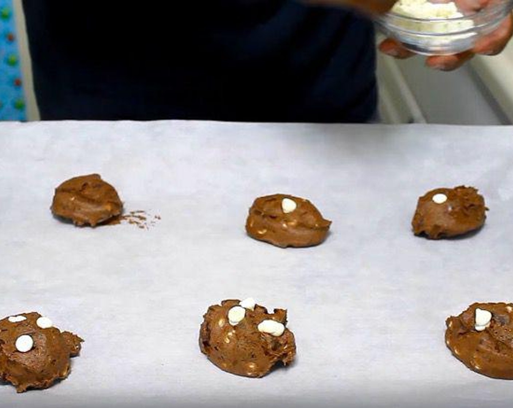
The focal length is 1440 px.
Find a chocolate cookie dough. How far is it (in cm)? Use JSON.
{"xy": [246, 338], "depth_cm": 84.4}
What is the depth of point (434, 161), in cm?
101.4
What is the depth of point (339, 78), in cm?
105.9
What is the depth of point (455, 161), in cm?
101.5
